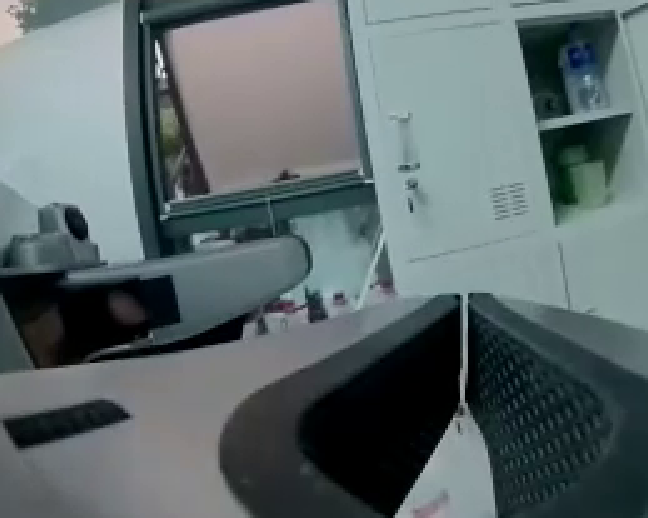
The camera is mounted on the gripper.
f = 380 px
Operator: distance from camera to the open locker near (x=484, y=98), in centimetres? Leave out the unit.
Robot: 59.1
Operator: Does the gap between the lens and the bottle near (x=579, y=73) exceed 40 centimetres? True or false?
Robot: true
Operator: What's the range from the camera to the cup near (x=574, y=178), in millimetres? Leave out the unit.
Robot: 706
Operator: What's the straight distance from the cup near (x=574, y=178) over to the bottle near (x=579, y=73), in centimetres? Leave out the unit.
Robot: 25.4
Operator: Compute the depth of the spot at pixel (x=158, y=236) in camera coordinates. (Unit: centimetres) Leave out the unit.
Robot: 151.9
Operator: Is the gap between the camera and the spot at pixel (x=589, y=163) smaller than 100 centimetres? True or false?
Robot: true
